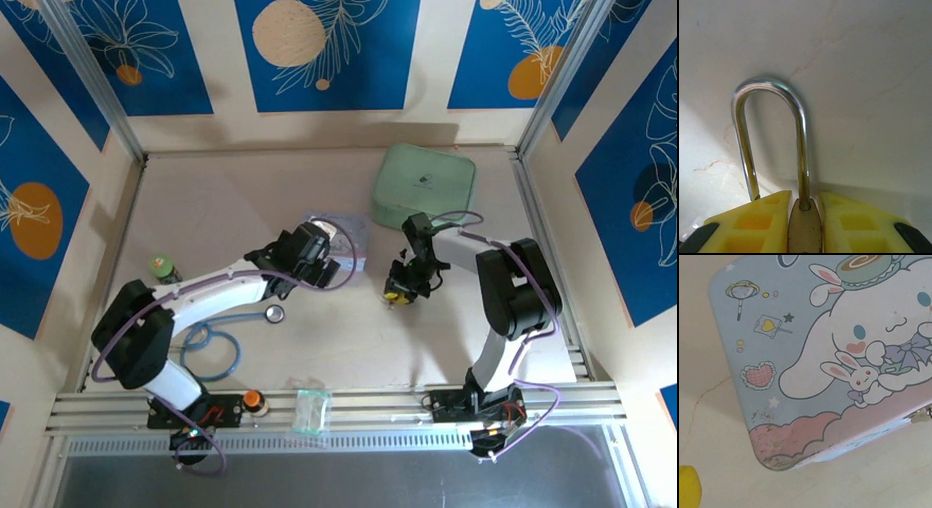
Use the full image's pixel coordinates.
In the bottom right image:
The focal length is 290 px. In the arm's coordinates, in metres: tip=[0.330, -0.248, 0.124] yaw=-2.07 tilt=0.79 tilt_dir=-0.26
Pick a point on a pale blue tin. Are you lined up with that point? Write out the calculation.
Pale blue tin: at (895, 330)
Going straight down, the gripper lands at: (880, 472)
Offset right in the picture ≈ 0.020 m
Offset up in the picture ≈ 0.066 m
Picture right, in the arm's axes = (cos(yaw), sin(yaw)) = (cos(-2.07), sin(-2.07)) = (-0.479, -0.878)
Picture up, in the arm's axes = (-sin(yaw), cos(yaw)) = (0.878, -0.479)
Move = offset right * picture right + offset up * picture up = 0.020 * (-0.479, -0.878) + 0.066 * (0.878, -0.479) = (0.048, -0.049) m
Target = tip + move = (0.330, -0.248) + (0.048, -0.049) = (0.378, -0.297) m
Distance to move = sqrt(0.048^2 + (-0.049)^2) = 0.069 m
Lined up (within 0.02 m)? 0.069 >= 0.02, so no
